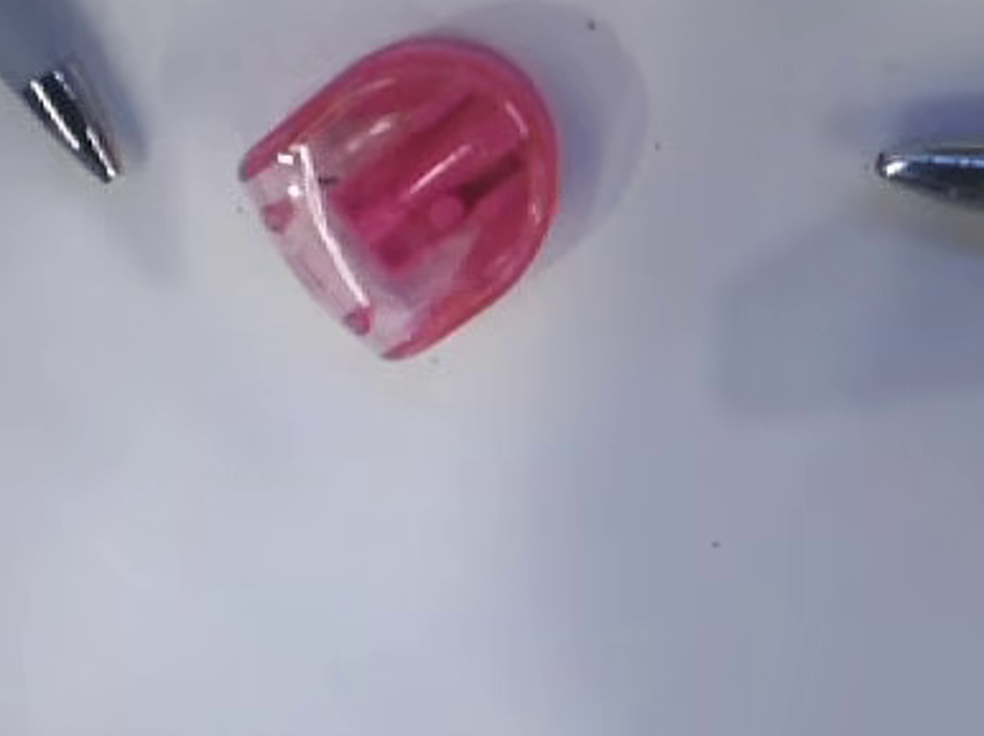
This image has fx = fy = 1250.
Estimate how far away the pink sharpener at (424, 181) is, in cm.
16.2
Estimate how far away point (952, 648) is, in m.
0.203
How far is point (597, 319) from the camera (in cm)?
18.7
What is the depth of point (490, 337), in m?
0.191
